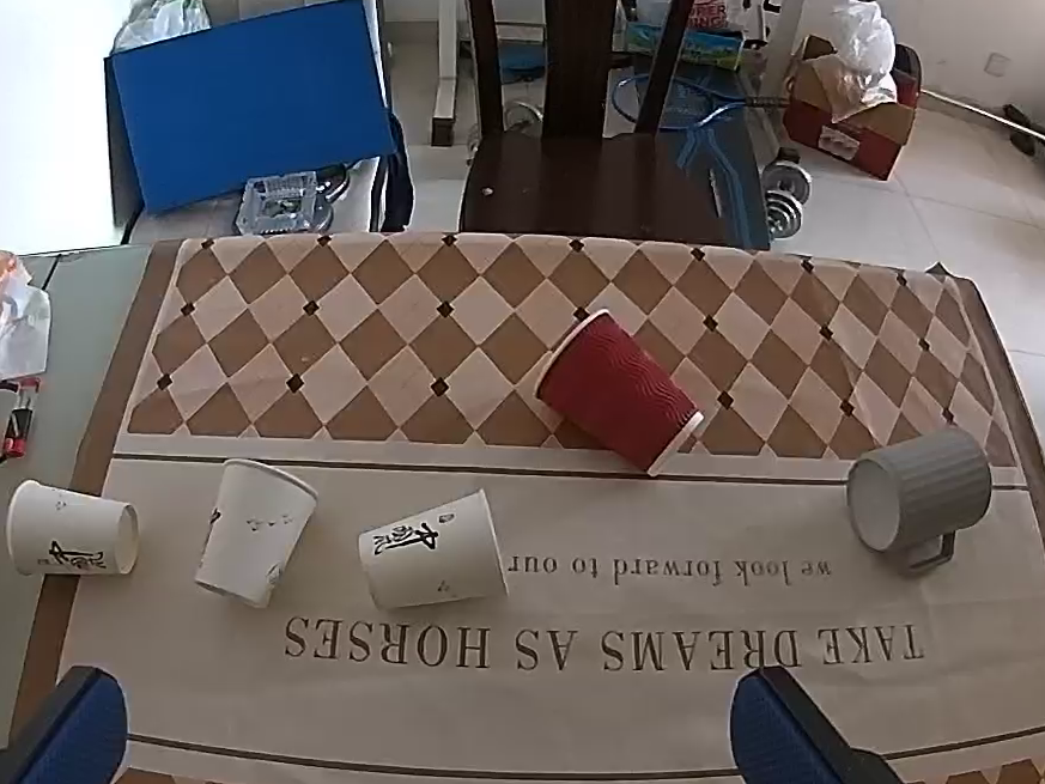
For a loop over y counting up from 0 in top-left-origin pixel coordinates, which is reached first, the white paper cup at (262, 505) or the red cup at (601, 382)?
the red cup
Scanning the image from right to left, is the white paper cup at (262, 505) passed before the red cup at (601, 382)?
no
Gust hitting the white paper cup at (262, 505) on its outward-facing side: would it move left or right in the photo?
right
